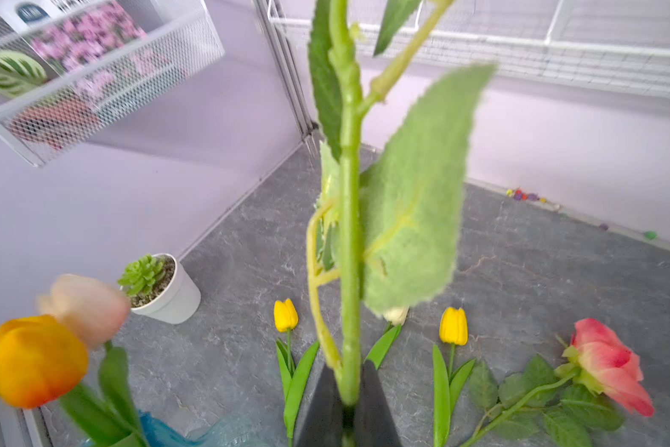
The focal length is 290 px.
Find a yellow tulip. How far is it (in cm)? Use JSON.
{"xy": [37, 351], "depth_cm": 13.3}
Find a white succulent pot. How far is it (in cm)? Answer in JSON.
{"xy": [173, 306], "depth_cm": 45.2}
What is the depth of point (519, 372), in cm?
35.8
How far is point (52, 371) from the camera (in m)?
0.136
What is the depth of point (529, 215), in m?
0.486
